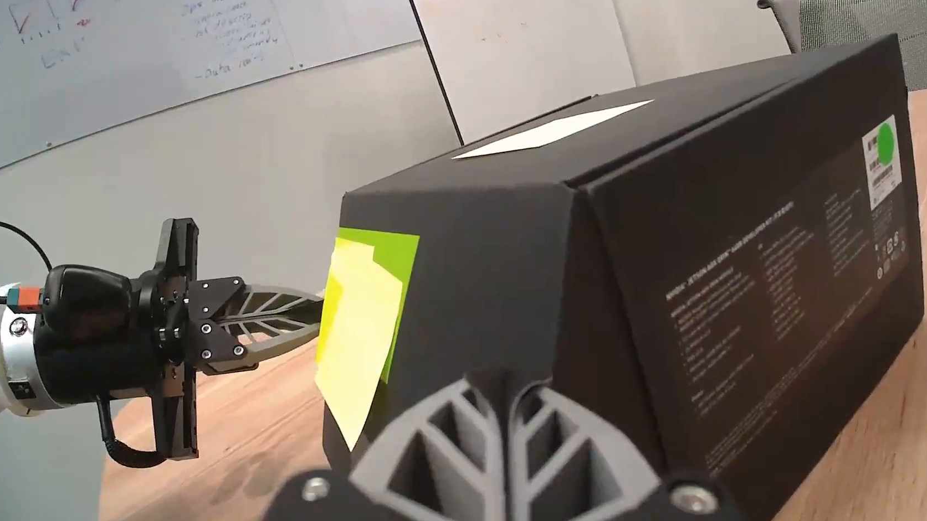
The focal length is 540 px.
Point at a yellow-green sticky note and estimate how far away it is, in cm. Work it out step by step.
Pixel: (368, 305)
Endpoints: (344, 437), (370, 256)
Size in the image = √((370 - 344)² + (437 - 256)²) = 183 px
Actual size ≈ 7.3 cm
Distance = focal length × actual size / size in the image = 540 × 7.3 / 183 = 21.5 cm
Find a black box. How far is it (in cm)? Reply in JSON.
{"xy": [703, 260], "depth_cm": 15.4}
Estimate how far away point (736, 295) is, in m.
0.166
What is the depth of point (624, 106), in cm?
23.3
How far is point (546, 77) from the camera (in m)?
2.496
